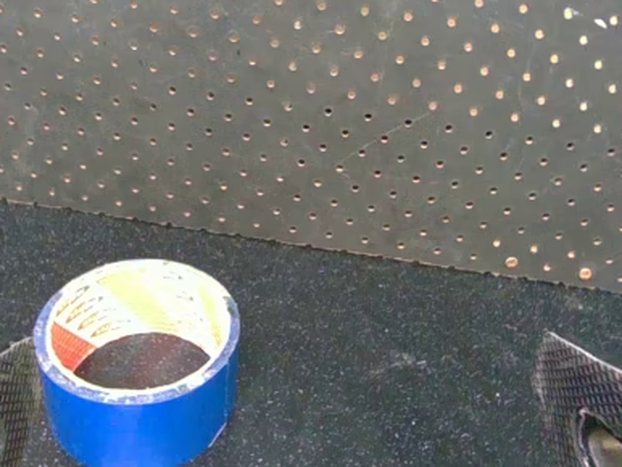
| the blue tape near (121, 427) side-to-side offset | left 6.9 centimetres |
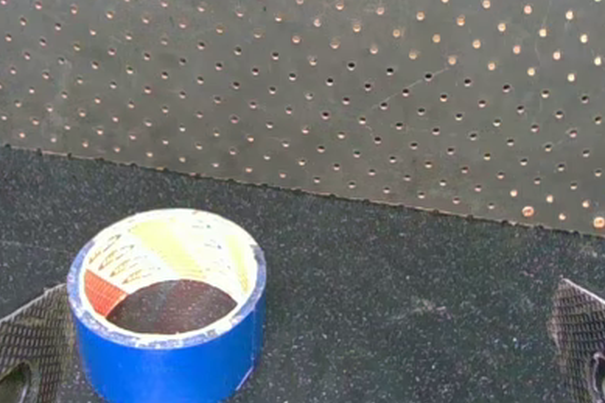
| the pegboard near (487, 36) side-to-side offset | right 10.5 centimetres |
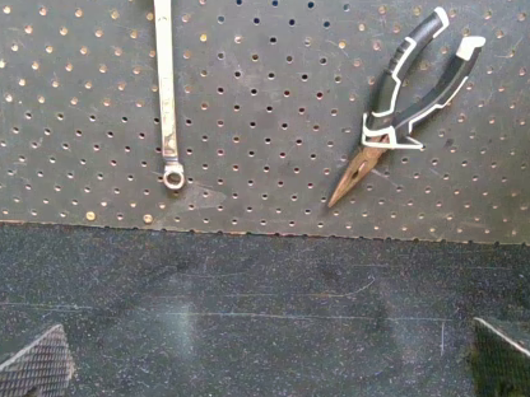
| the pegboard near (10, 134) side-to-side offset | left 22.4 centimetres |
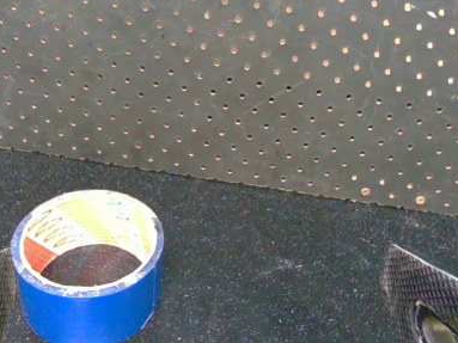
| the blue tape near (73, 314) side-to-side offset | left 7.0 centimetres |
